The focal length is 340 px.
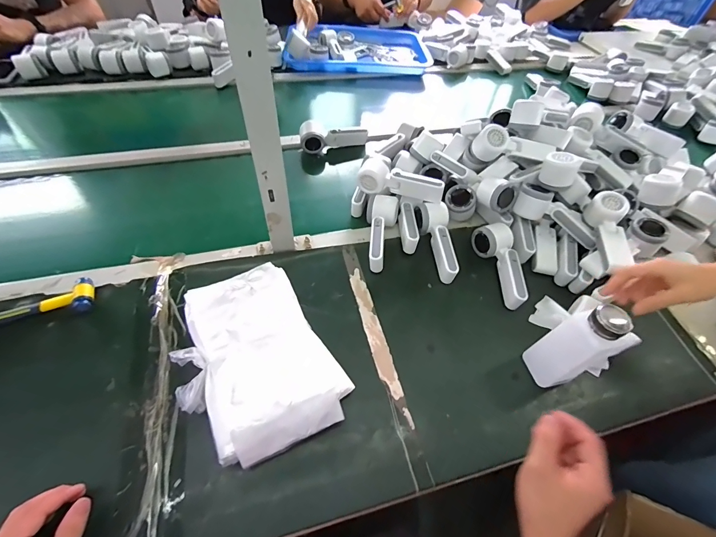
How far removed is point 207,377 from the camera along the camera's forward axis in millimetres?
445

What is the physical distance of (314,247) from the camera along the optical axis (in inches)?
25.30

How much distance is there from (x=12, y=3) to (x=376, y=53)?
1238 mm

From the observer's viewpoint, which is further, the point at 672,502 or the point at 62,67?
the point at 62,67

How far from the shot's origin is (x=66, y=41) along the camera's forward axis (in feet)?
3.416

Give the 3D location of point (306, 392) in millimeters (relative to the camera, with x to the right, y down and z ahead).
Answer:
(-67, 159, 437)

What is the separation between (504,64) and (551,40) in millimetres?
384

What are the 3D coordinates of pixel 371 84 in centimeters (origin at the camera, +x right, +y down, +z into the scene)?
(4.4, -62.0, 115.1)

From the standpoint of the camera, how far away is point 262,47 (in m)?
0.367

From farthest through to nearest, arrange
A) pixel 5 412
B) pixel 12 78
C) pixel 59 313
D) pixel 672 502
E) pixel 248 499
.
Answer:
pixel 12 78 → pixel 672 502 → pixel 59 313 → pixel 5 412 → pixel 248 499

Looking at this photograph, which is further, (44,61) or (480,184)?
(44,61)

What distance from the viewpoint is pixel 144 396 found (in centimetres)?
47.3

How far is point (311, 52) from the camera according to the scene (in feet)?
3.442

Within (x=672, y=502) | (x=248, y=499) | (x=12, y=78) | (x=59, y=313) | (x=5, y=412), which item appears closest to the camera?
(x=248, y=499)

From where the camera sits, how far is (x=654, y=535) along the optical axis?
0.979 m

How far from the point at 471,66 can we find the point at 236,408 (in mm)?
1300

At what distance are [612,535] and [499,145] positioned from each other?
69.4 centimetres

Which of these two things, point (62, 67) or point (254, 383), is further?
point (62, 67)

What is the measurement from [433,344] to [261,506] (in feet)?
1.044

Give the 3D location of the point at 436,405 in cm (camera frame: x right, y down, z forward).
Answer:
(11.3, 19.6, 48.8)

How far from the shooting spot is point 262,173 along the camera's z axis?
1.575 feet

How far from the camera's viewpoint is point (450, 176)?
0.731 m

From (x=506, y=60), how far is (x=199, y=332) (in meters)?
1.312
